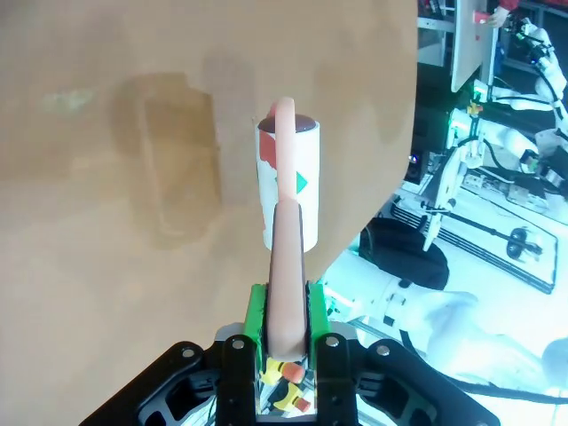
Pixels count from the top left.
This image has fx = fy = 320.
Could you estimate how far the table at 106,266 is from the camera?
206 millimetres
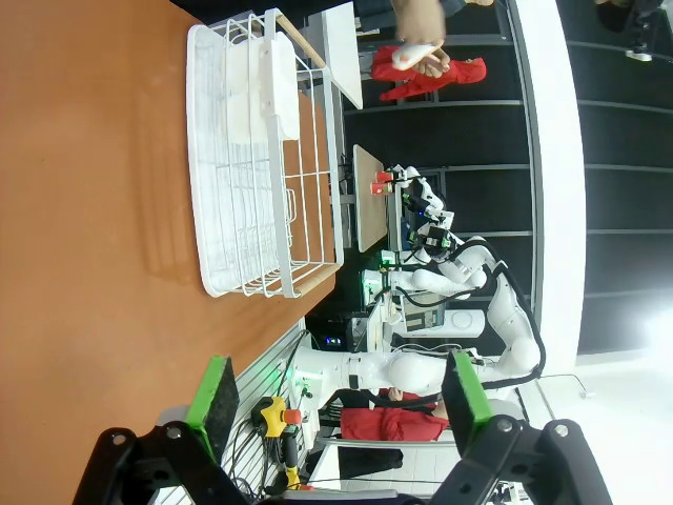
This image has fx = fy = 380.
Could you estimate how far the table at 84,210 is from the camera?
321 millimetres
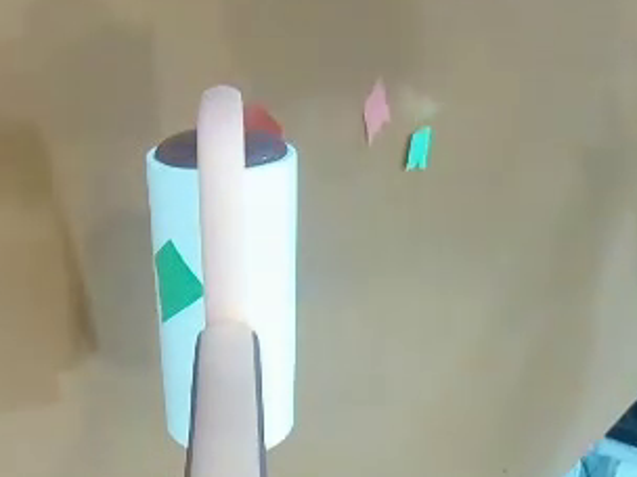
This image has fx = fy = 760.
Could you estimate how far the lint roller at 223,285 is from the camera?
179 millimetres
